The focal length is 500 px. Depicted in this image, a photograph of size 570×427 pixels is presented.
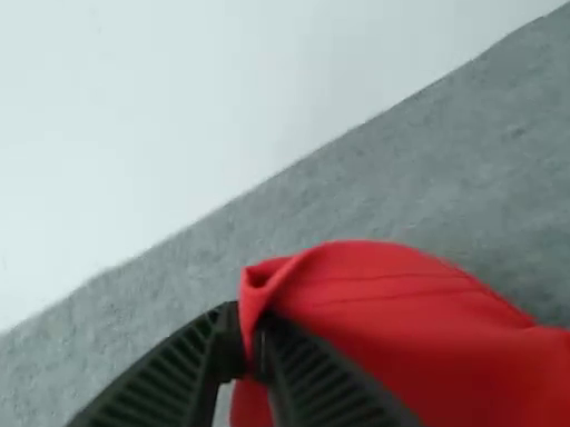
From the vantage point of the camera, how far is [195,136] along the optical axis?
1.301ft

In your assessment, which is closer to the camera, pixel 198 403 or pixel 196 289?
pixel 198 403

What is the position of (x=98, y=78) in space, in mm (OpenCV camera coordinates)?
(-128, -93, 348)

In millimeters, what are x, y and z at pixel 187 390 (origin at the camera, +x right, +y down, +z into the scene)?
(-19, 35, 96)

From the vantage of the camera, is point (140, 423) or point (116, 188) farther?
point (116, 188)

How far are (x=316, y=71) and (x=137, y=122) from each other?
14.3 cm

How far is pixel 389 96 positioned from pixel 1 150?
0.986 ft

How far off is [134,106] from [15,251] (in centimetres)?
15.7

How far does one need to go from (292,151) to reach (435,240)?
0.500ft

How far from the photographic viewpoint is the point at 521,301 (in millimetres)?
284

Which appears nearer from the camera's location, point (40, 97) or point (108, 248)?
point (40, 97)

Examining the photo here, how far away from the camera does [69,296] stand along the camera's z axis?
43.0 cm

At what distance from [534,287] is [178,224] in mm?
275

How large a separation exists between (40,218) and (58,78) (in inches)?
4.58

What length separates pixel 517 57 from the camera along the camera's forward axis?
41.1cm

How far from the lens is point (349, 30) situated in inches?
15.22

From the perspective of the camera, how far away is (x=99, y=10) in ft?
1.06

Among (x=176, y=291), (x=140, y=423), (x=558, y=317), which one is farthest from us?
(x=176, y=291)

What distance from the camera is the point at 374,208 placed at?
366 mm

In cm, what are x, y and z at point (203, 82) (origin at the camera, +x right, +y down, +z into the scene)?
(-6.1, -9.7, 37.5)

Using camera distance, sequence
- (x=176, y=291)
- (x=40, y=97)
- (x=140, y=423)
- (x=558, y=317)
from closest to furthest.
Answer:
1. (x=140, y=423)
2. (x=558, y=317)
3. (x=40, y=97)
4. (x=176, y=291)

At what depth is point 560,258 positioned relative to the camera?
29.2cm

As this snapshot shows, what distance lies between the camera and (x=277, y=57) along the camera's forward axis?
38.2 centimetres
